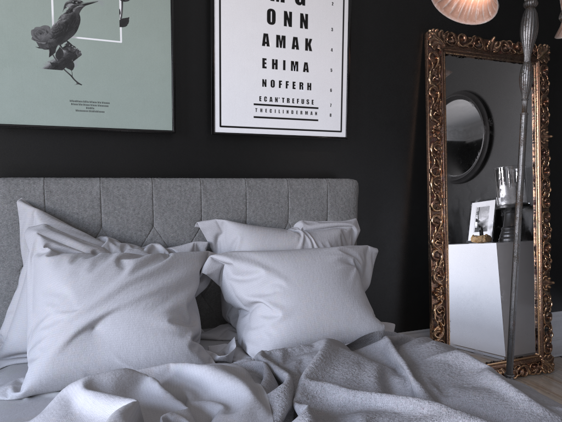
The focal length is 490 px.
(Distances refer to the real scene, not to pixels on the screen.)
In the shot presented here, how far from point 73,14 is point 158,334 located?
150 cm

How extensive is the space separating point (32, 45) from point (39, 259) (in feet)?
3.21

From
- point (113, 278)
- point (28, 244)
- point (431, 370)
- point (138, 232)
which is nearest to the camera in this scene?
point (431, 370)

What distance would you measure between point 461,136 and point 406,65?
0.56m

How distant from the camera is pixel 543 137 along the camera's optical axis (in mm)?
3249

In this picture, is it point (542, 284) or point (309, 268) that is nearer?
point (309, 268)

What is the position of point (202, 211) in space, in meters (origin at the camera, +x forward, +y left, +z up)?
(2.38, 0.38, 0.04)

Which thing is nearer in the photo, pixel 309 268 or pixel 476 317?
pixel 309 268

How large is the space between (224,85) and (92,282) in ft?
4.02

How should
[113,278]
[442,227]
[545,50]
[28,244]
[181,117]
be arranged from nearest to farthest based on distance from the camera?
[113,278]
[28,244]
[181,117]
[442,227]
[545,50]

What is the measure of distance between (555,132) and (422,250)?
4.40 feet

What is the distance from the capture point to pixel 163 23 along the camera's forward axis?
2.34 m

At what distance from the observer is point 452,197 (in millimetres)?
3000

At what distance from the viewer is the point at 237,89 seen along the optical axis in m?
2.50

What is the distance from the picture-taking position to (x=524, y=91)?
94.4 inches

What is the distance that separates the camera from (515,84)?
10.4 feet

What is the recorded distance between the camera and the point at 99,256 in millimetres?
1873

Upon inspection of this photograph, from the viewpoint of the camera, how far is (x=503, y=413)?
4.33ft

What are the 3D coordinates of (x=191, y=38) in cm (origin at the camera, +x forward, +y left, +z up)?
(244, 45, 91)

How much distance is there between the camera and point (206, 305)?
7.94ft

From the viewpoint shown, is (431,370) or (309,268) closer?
(431,370)

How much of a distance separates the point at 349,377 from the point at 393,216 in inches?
64.6

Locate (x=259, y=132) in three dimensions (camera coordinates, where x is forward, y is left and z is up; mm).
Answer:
(2569, 112, 464)
